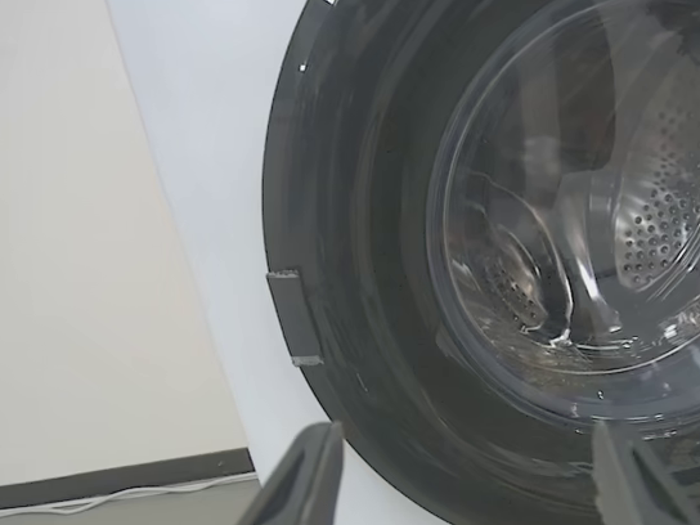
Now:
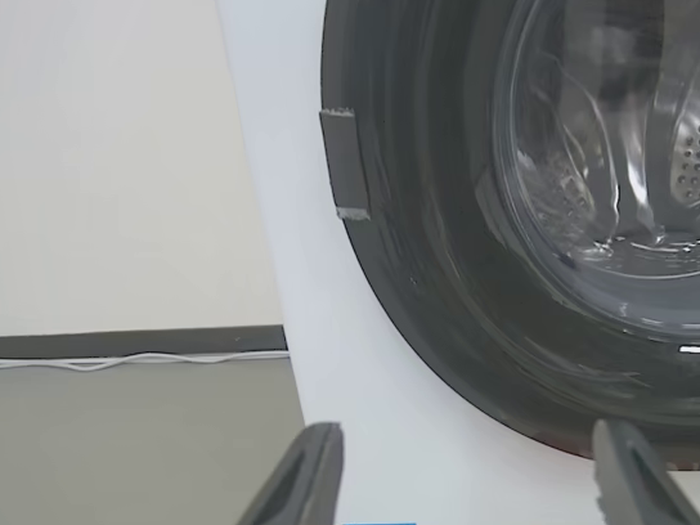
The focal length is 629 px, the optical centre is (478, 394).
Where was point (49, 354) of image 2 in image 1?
[32, 500]
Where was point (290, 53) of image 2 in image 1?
[234, 215]
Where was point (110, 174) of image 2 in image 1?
[83, 320]
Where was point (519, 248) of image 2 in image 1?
[470, 364]
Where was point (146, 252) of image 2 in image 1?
[123, 390]
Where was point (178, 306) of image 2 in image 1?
[158, 438]
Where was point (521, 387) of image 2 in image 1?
[490, 496]
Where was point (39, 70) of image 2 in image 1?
[10, 231]
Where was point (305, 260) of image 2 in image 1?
[267, 399]
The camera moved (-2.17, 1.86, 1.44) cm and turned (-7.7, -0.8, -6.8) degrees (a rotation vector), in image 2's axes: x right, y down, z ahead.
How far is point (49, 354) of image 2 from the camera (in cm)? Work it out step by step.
Match in image 1: (32, 500)
Lens distortion: too large to triangulate
Depth ≈ 122.4 cm
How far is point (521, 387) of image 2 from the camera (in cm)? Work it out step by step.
Match in image 1: (490, 496)
Lens distortion: small
With the camera's turn undone = (490, 496) rotated by (7.7, 0.8, 6.8) degrees = (492, 412)
Disparity in x = 492 − 521 = -29 px
Pixels from centre = 492 − 478 = 14 px
Depth = (focal length × move right − pixels from centre × move ahead) ÷ disparity = (629 × (-2.17) − 14 × 1.44) ÷ (-29) = (-1364.93 − 20.16) ÷ (-29) = -1385.09 ÷ (-29) = 47.8 cm
